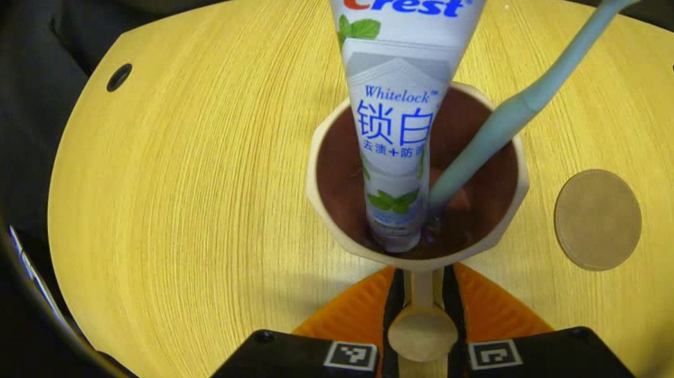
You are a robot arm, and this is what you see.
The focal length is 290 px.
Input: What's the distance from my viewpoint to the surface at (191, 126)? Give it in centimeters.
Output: 30.8
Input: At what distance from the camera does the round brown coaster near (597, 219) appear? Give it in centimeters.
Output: 18.1
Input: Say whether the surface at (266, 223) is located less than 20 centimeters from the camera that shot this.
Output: No
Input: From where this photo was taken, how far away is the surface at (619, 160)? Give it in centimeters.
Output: 19.1
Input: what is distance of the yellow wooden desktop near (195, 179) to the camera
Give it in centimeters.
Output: 28.6
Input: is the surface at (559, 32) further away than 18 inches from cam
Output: No
